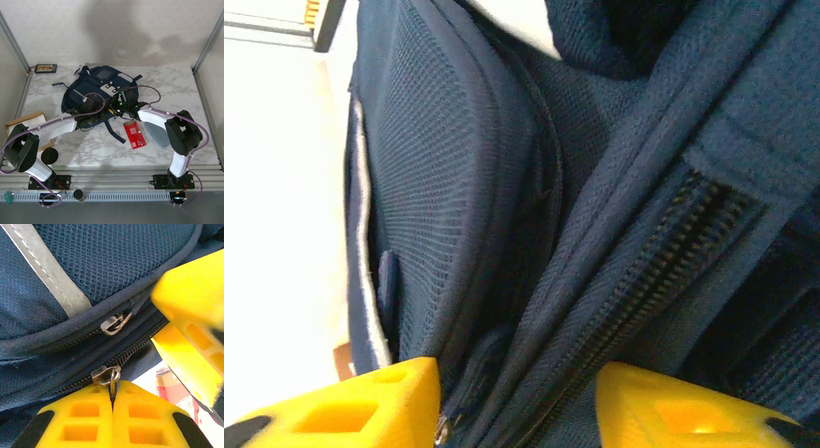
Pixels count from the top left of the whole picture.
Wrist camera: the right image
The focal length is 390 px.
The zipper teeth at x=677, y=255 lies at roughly 0.06m from the camera.
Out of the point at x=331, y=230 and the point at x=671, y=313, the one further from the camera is the point at x=331, y=230.
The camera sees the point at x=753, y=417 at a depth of 0.06m.
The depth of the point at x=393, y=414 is 0.06m.
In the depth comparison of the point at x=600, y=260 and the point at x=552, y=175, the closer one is the point at x=600, y=260.
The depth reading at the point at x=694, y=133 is 0.06m.
